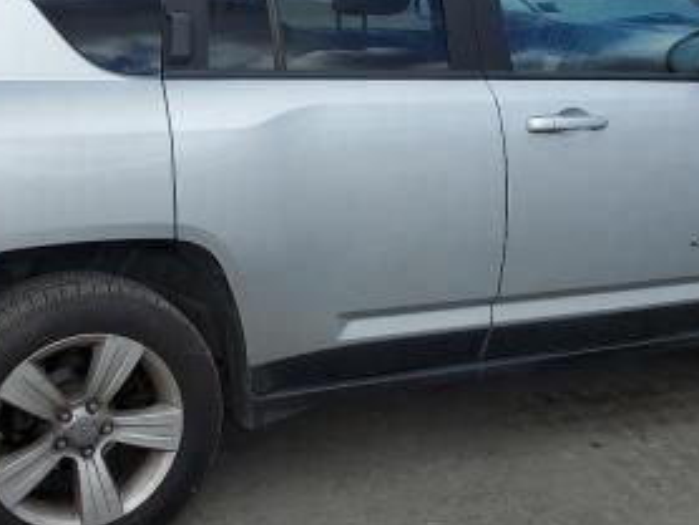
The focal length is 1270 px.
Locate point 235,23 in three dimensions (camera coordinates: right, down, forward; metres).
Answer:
(-0.31, -0.66, 3.45)

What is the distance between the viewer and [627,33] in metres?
4.03

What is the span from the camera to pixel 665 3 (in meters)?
4.09

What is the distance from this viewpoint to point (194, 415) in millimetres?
3463

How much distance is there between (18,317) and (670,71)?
2.18 m

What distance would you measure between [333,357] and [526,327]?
644 mm

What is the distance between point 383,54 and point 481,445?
56.2 inches

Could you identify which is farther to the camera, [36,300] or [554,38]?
[554,38]

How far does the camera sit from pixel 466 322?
3809 millimetres

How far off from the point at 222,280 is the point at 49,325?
1.67 ft

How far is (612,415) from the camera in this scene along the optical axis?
15.0ft

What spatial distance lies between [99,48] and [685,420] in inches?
98.4

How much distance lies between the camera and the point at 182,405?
344 centimetres

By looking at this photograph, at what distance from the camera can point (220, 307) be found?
3.52 meters

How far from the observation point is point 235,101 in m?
3.35

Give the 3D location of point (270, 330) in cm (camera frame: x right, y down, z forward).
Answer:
(-22, 19, 354)

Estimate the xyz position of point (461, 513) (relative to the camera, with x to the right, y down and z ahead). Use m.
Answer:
(0.33, 0.75, 3.81)

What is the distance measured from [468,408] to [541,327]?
765 millimetres

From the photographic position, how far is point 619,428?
4.46m

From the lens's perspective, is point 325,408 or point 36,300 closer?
point 36,300

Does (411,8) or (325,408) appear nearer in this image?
(411,8)
